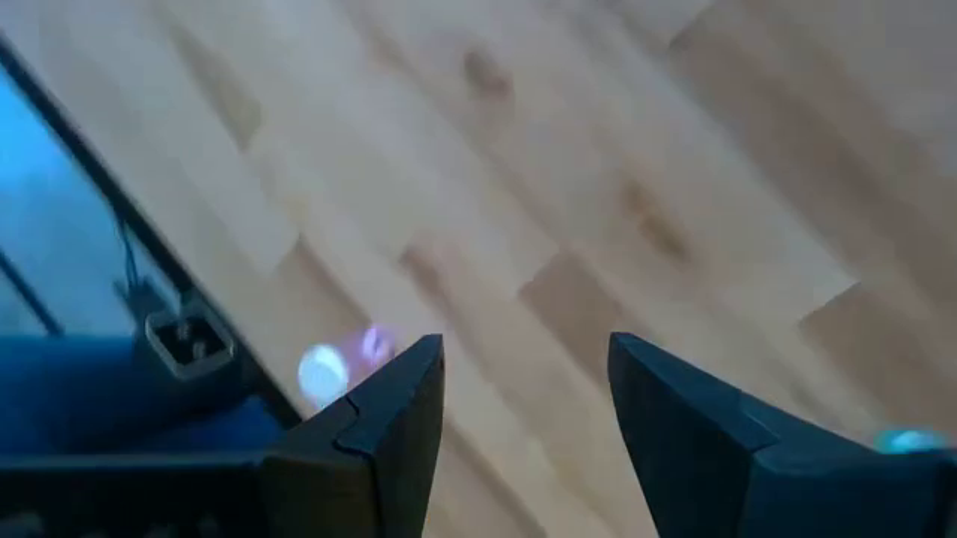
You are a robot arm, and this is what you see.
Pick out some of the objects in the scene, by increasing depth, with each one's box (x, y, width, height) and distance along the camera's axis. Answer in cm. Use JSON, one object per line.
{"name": "teal object", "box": [876, 429, 72, 25], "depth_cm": 23.2}
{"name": "black power outlet box", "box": [144, 300, 92, 81], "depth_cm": 31.8}

